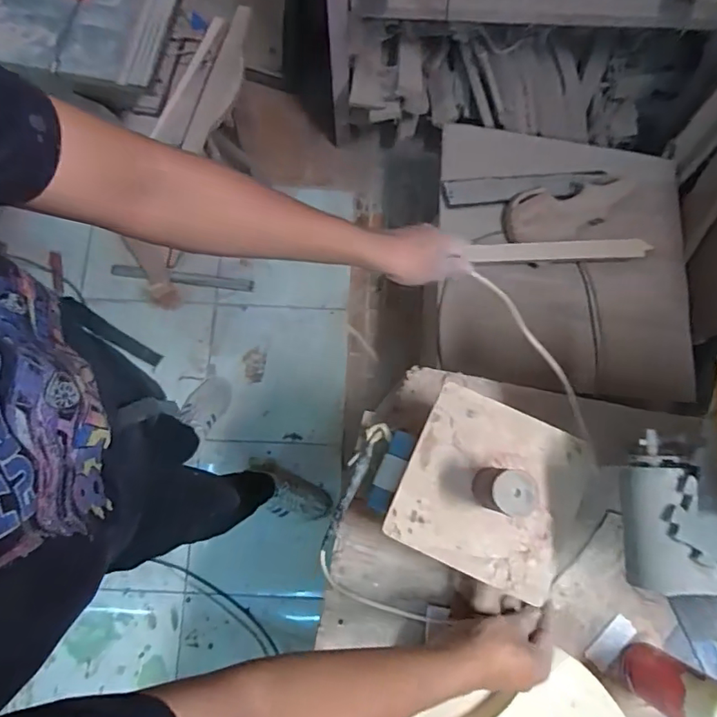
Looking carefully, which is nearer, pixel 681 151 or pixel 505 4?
pixel 505 4

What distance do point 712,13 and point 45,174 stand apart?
4.554 ft

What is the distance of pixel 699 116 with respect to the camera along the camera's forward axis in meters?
1.260

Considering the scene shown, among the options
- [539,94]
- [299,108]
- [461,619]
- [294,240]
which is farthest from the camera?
[299,108]

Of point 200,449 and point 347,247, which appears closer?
point 347,247

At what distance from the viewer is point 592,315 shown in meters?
1.211

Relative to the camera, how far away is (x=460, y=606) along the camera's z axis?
0.677m

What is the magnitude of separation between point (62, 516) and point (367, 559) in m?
0.428

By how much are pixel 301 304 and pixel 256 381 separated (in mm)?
260

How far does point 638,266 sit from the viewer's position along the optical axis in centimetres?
121.6

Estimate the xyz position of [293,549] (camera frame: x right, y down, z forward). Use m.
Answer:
(-0.176, 0.519, 1.402)

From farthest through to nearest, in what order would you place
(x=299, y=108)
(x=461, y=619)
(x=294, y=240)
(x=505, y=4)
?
1. (x=299, y=108)
2. (x=505, y=4)
3. (x=461, y=619)
4. (x=294, y=240)

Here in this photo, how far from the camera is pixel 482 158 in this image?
4.060 ft

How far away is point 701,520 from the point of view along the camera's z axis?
1.539ft

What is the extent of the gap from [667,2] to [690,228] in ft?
1.691

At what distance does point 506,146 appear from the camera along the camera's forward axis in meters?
1.254

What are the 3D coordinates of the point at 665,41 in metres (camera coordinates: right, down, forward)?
(0.819, -0.845, 1.373)

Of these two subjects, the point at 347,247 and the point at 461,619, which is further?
the point at 461,619

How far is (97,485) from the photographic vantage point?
463mm

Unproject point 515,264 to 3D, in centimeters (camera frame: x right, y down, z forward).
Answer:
(36.3, -21.8, 118.9)

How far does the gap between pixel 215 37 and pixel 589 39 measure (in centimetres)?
100.4

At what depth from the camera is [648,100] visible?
4.694 feet

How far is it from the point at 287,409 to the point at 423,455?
0.883 metres
